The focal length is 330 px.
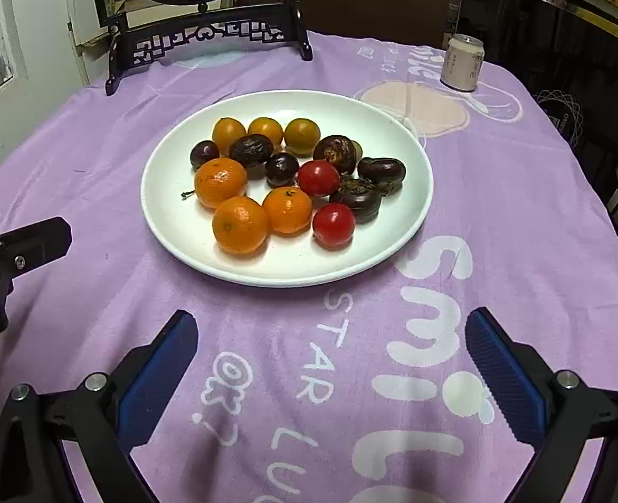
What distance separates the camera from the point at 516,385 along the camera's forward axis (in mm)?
68

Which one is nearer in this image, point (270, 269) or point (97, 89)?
point (270, 269)

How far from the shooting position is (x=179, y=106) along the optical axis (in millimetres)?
400

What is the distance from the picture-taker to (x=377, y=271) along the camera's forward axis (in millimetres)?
241

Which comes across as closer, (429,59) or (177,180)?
(177,180)

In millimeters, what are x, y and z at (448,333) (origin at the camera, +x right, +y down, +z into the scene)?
(95, 58, 205)

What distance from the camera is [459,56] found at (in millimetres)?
407

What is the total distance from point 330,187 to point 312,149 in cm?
8.0

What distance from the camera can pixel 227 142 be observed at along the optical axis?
294 millimetres

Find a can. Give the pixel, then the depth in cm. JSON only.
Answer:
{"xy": [462, 62], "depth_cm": 41.0}

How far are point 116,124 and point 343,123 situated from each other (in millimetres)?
306

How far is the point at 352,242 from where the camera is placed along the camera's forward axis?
0.247 meters

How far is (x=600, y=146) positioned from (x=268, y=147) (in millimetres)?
1478

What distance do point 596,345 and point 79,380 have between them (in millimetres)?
395

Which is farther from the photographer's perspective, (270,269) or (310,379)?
(270,269)

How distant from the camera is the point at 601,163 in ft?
3.172

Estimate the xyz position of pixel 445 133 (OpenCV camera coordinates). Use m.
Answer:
(0.165, -0.142, 0.351)

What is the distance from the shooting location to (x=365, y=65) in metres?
0.491
